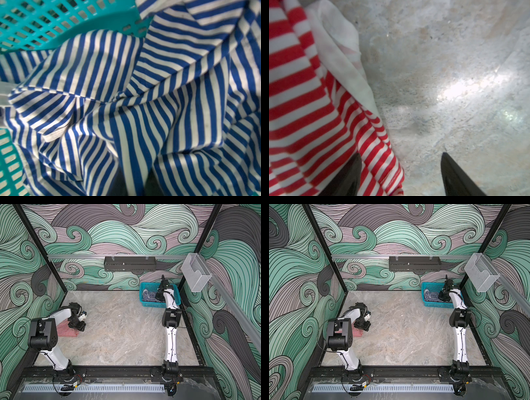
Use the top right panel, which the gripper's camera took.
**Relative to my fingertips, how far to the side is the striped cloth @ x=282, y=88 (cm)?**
5.8 cm to the left

